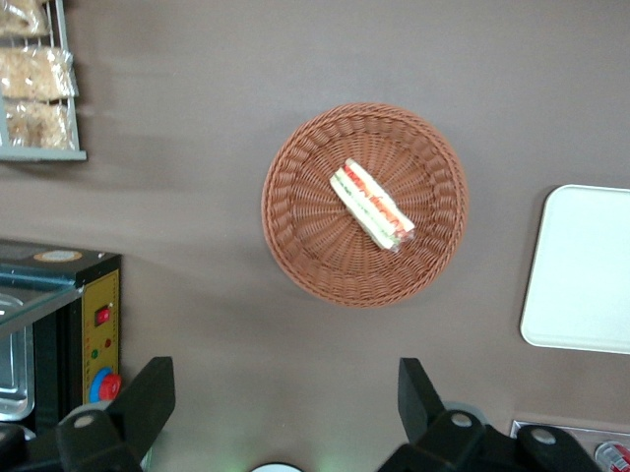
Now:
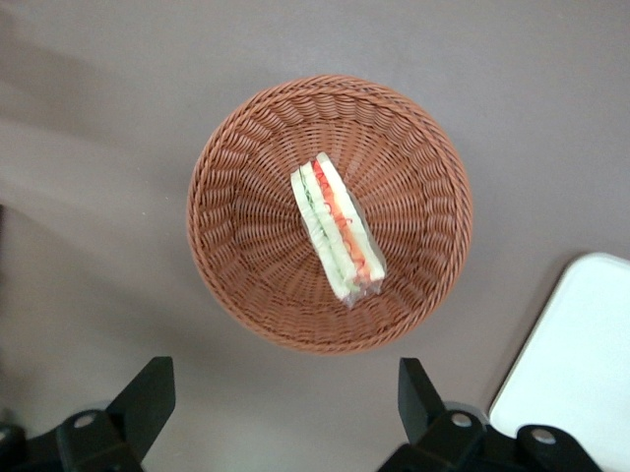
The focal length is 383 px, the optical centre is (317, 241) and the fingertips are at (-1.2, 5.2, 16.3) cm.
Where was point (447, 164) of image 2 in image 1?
[437, 145]
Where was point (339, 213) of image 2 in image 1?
[372, 195]
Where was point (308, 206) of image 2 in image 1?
[348, 196]
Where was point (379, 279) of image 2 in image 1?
[411, 229]
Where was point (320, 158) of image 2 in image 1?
[348, 162]
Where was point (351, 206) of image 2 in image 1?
[379, 188]
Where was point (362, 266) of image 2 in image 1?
[397, 224]
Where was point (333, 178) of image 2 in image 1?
[361, 173]
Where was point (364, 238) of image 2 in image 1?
[394, 206]
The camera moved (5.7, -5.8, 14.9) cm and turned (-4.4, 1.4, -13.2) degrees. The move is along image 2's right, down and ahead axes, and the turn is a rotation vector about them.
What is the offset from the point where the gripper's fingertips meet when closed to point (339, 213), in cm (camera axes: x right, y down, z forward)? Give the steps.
Same point in image 1: (372, 195)
Lens distortion: small
Without the rotation = (372, 195) rotated by (4.4, -1.4, 13.2) degrees = (376, 178)
Parallax in x = 376 − 339 = 37 px
Pixels from centre = 376 − 317 = 59 px
Depth = (focal length × move right − pixels from centre × move ahead) ÷ parallax = (383 × 5.7 − 59 × 14.9) ÷ 37 = (2183.1 − 879.1) ÷ 37 = 1304 ÷ 37 = 35.2 cm
Right of the camera = (x − centre x) × depth ÷ focal length = (339 − 317) × 35.2 ÷ 383 = 2.0 cm
Down from the camera = (y − centre y) × depth ÷ focal length = (213 − 241) × 35.2 ÷ 383 = -2.6 cm
From the fingertips = (right, down, depth) − fingertips = (2.0, -2.6, 35.2) − (-1.2, 5.2, 16.3) = (3.2, -7.8, 18.9) cm
If I closed now, would that point be between the fingertips? no
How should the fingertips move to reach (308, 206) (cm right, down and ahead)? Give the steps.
Same point in image 1: (348, 196)
Lens distortion: small
Without the rotation = (348, 196) rotated by (4.4, -1.4, 13.2) degrees = (352, 174)
Parallax in x = 352 − 308 = 44 px
Pixels from centre = 352 − 317 = 35 px
Depth = (focal length × move right − pixels from centre × move ahead) ÷ parallax = (383 × 5.7 − 35 × 14.9) ÷ 44 = (2183.1 − 521.5) ÷ 44 = 1661.6 ÷ 44 = 37.8 cm
Right of the camera = (x − centre x) × depth ÷ focal length = (308 − 317) × 37.8 ÷ 383 = -0.9 cm
Down from the camera = (y − centre y) × depth ÷ focal length = (206 − 241) × 37.8 ÷ 383 = -3.5 cm
From the fingertips = (right, down, depth) − fingertips = (-0.9, -3.5, 37.8) − (-1.2, 5.2, 16.3) = (0.3, -8.7, 21.5) cm
If I closed now, would that point be between the fingertips? no
